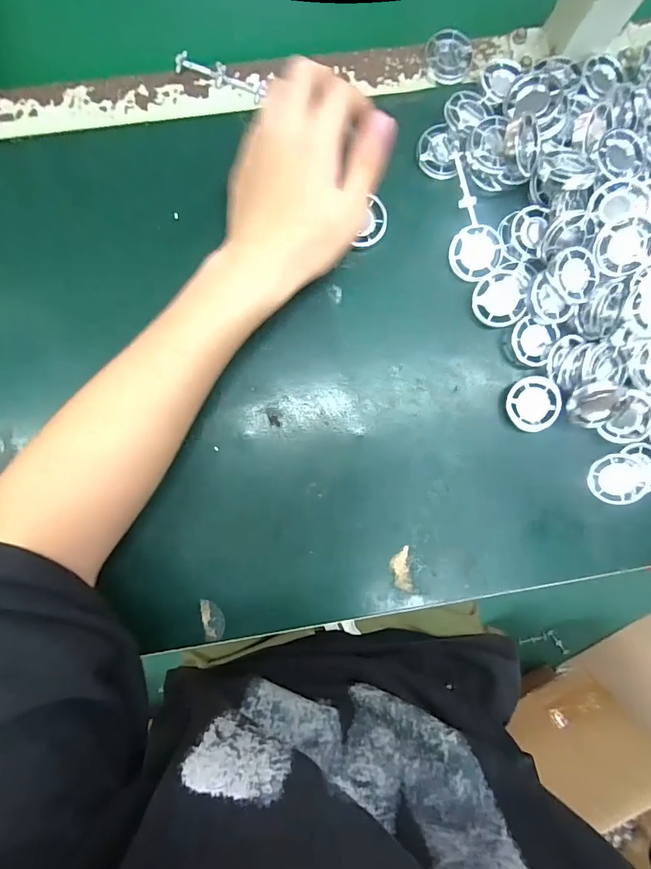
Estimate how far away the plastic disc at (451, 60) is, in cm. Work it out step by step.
Edge pixels: (448, 28), (448, 85)
True span ≈ 4.5 cm
Span in the image = 85 - 28 = 57 px
Focal length ≈ 420 px
Distance = focal length · true span / span in the image = 420 · 4.5 / 57 = 33.2 cm
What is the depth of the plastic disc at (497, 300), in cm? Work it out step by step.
Edge pixels: (501, 270), (501, 327)
True span ≈ 4.3 cm
Span in the image = 327 - 270 = 57 px
Distance = focal length · true span / span in the image = 420 · 4.3 / 57 = 31.7 cm
